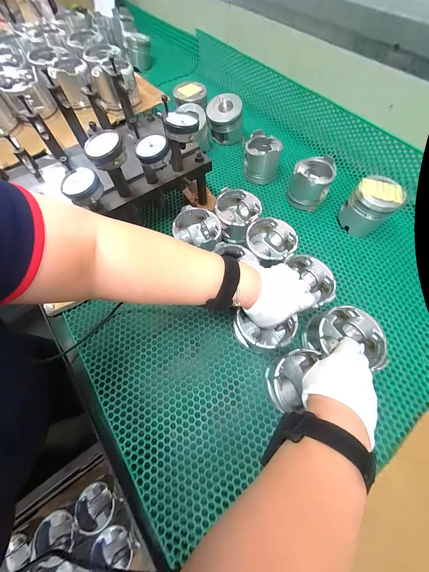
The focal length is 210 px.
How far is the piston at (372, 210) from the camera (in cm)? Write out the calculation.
Endpoints: (341, 227), (395, 181)
Physical size ≈ 16.1 cm
Apparent size = √((395 − 341)² + (227 − 181)²) = 71 px
Distance from the camera = focal length × physical size / apparent size = 210 × 16.1 / 71 = 47.6 cm
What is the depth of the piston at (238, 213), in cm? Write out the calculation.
Endpoints: (238, 189), (238, 244)
Physical size ≈ 12.5 cm
Apparent size = 244 − 189 = 55 px
Distance from the camera = focal length × physical size / apparent size = 210 × 12.5 / 55 = 47.7 cm
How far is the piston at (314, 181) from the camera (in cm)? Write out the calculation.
Endpoints: (311, 157), (311, 211)
Physical size ≈ 13.4 cm
Apparent size = 211 − 157 = 54 px
Distance from the camera = focal length × physical size / apparent size = 210 × 13.4 / 54 = 52.1 cm
